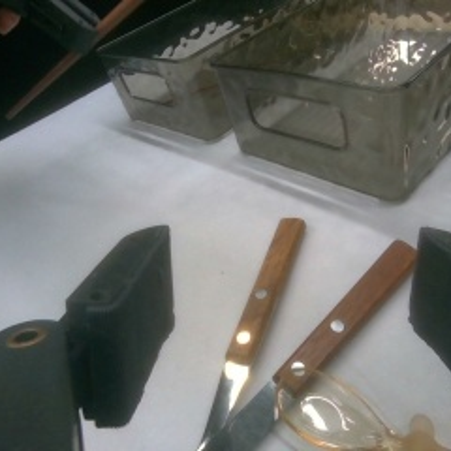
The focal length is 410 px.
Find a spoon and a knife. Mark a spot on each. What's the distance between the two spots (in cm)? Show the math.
Spoon: at (329, 414), depth ≈ 16.8 cm
Knife: at (248, 427), depth ≈ 16.6 cm
Offset across the image ≈ 3.4 cm
Depth offset = 16.8 - 16.6 = 0.2 cm
Distance = √(offset across the image² + depth offset²) = √(3.4² + 0.2²) = 3.4 cm
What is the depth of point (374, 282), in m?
0.199
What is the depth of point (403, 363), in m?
0.178
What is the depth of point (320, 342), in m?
0.182
